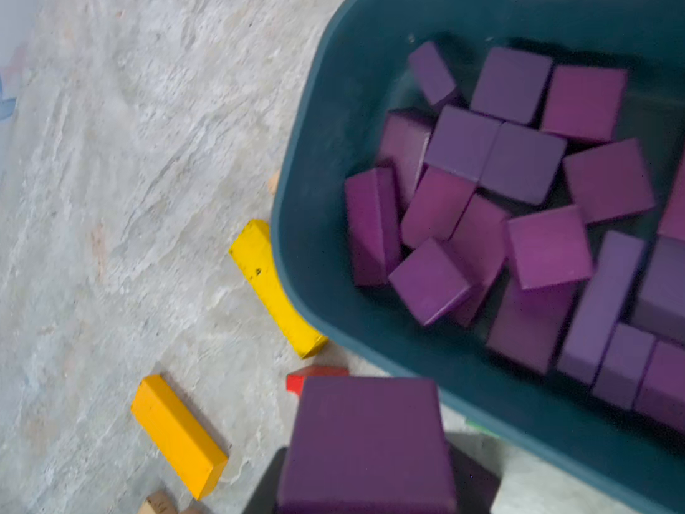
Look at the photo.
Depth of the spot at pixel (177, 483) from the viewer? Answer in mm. Around 318 millimetres.
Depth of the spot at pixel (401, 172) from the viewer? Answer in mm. Around 218 millimetres.
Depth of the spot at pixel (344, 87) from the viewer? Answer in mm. Around 200 millimetres.
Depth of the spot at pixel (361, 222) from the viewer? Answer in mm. Around 221 millimetres.
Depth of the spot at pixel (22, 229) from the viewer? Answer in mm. Around 430 millimetres.
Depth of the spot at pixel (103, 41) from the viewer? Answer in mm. Around 377 millimetres.
